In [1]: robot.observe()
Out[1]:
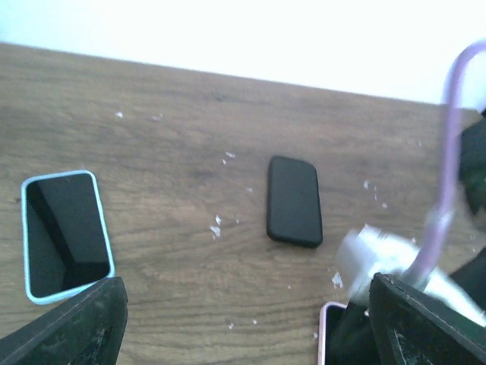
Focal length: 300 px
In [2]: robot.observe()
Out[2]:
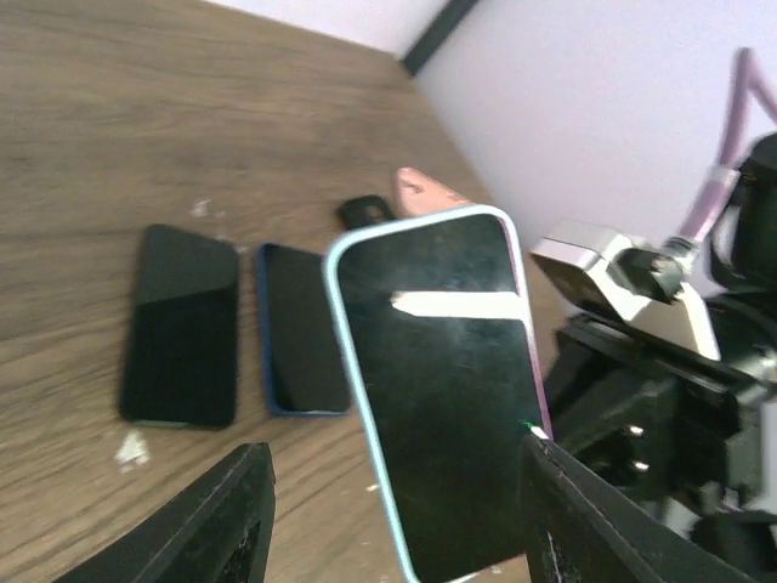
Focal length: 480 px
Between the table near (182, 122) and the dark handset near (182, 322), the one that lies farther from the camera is the table.
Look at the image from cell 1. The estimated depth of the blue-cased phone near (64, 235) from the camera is 12.3 in.
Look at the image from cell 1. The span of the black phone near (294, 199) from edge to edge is 3.2 in.
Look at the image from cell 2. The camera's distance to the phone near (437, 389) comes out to 7.1 in.
